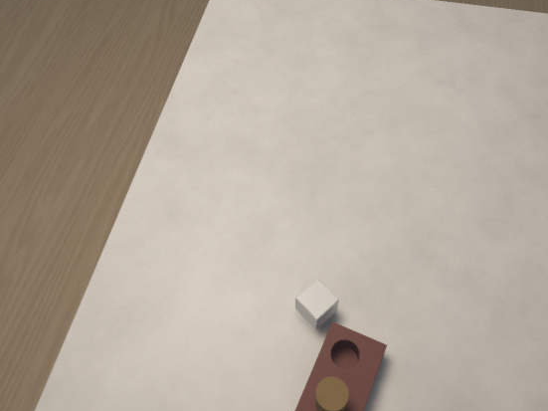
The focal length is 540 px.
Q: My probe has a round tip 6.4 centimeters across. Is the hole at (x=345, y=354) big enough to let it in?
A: No.
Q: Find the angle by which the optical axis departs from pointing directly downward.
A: 32 degrees.
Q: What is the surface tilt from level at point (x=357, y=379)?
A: 0 degrees.
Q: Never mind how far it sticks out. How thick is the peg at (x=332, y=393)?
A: 3.1 centimeters.
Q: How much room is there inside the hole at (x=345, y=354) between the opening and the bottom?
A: 2.3 centimeters.
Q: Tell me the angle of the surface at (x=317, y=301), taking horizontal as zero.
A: 0 degrees.
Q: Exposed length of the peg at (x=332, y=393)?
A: 3.4 centimeters.
